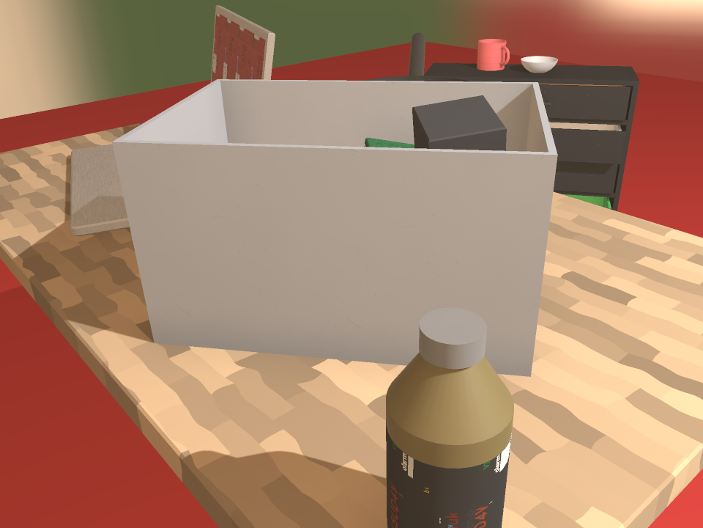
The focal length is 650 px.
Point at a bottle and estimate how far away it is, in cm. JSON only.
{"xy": [448, 430], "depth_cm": 28.5}
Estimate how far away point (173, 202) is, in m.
0.467
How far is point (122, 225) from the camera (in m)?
0.734
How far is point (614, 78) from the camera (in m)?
2.016
